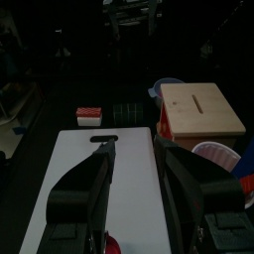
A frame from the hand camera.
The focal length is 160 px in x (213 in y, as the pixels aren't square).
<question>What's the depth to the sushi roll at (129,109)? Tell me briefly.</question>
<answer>The depth at the sushi roll at (129,109) is 467 mm.</answer>
